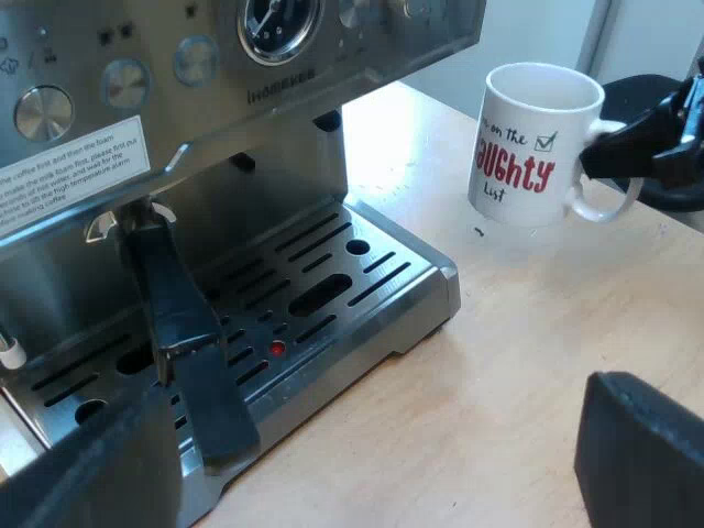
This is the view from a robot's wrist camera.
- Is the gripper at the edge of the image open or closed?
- The gripper is open.
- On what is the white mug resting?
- On the light wooden surface
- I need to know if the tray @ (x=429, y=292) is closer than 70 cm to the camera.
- yes
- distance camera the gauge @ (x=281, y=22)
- about 27.5 cm
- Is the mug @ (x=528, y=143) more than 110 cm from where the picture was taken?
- no
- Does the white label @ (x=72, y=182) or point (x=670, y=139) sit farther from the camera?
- point (x=670, y=139)
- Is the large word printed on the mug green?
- No, the large word printed on the mug is red.
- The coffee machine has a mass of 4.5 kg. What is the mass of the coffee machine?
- 4.5 kg
